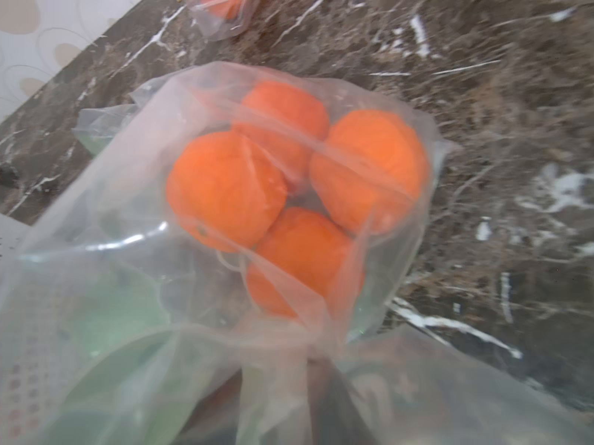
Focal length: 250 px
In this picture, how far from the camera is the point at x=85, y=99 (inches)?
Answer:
About 14.3 inches from the camera.
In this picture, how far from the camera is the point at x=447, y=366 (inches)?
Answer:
About 6.5 inches from the camera.
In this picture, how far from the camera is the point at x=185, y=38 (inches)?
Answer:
About 12.2 inches from the camera.
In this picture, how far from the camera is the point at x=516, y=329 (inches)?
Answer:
About 6.3 inches from the camera.
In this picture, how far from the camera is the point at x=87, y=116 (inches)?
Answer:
About 13.6 inches from the camera.
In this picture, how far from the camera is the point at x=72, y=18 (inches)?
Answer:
About 15.3 inches from the camera.
